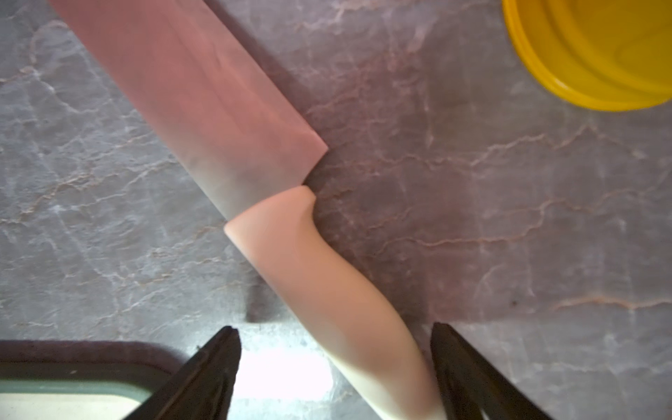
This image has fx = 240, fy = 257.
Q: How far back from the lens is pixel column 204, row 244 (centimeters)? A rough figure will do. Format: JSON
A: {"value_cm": 10}
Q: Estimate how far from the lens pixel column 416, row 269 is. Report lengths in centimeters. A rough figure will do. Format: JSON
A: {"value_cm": 10}
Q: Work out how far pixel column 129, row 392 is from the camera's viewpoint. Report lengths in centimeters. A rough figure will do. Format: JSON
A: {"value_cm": 10}
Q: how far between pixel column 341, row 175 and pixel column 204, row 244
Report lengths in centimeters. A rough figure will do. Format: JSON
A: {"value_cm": 7}
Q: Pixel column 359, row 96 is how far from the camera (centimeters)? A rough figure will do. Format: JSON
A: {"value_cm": 9}
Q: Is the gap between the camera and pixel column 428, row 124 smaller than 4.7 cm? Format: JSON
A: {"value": false}
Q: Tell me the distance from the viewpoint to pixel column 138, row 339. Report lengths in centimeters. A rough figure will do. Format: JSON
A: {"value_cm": 11}
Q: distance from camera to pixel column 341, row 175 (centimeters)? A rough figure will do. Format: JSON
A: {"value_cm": 10}
